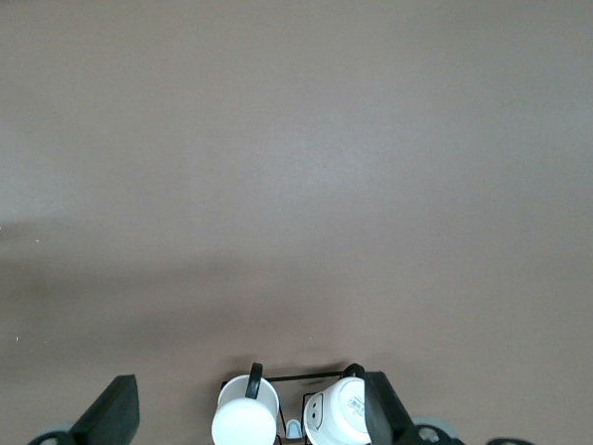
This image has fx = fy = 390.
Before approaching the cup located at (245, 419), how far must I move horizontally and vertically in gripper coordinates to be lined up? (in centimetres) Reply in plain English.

The alignment correction needed for the cup located at (245, 419) in the end effector's frame is 2.8 cm left and 21.7 cm down.

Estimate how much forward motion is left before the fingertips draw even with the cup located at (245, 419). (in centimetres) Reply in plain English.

Along where the gripper points, the separation between its tips and the cup located at (245, 419) is 32.0 cm.

